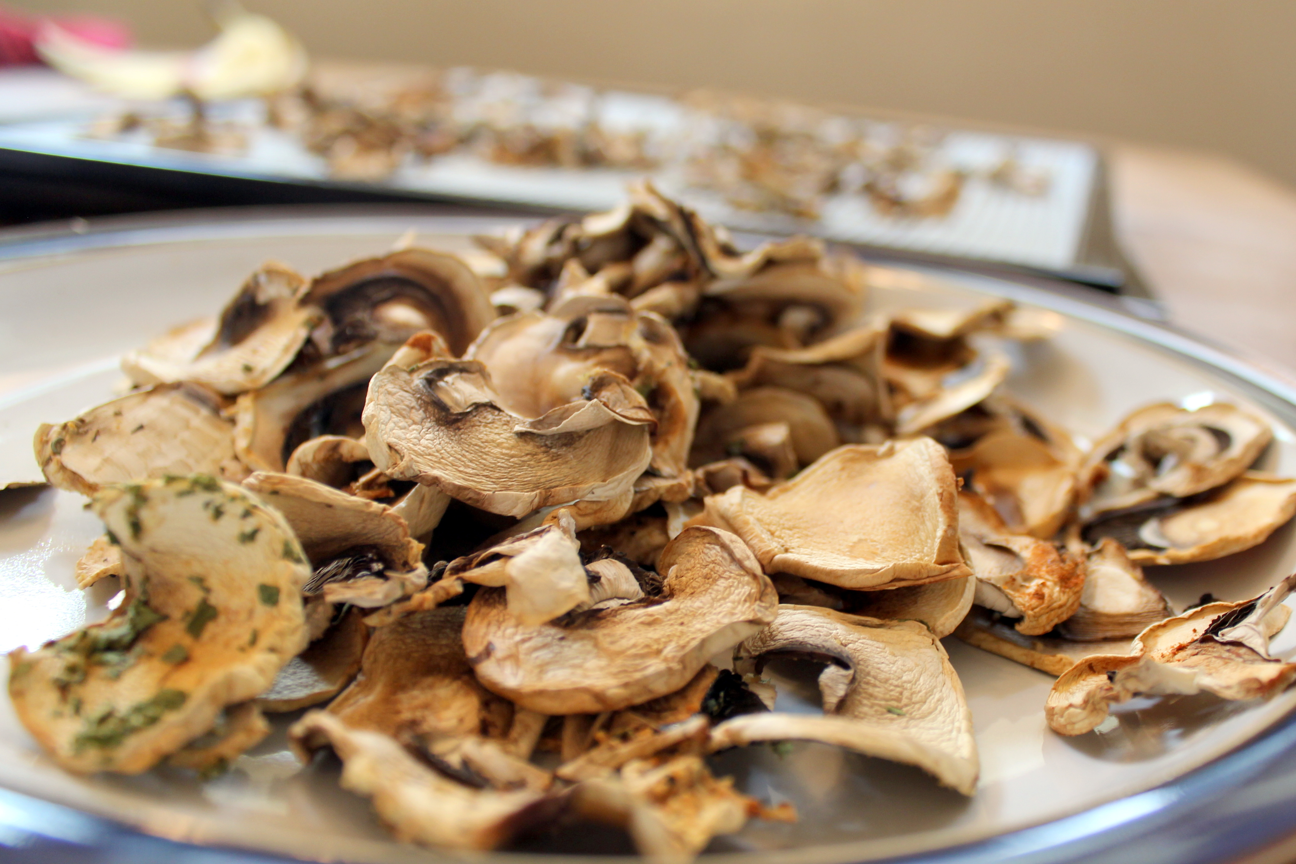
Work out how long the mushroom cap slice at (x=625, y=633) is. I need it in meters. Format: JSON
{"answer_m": 0.035}
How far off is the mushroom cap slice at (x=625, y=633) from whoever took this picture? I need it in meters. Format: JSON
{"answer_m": 0.142}
